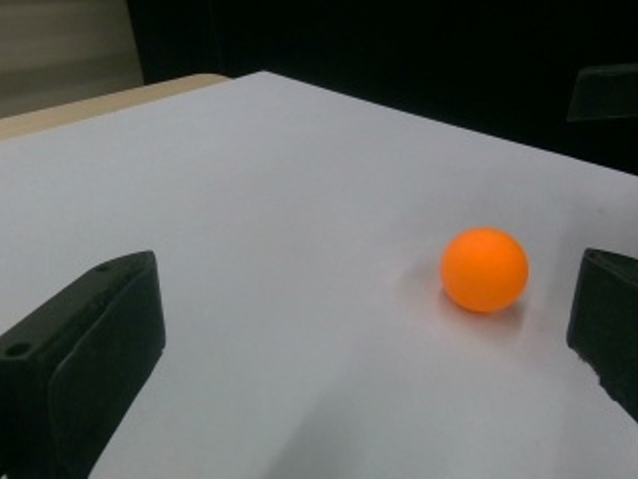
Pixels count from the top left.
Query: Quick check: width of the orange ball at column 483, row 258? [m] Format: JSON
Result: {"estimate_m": 0.04}
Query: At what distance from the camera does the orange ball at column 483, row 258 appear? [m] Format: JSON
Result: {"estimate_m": 0.19}
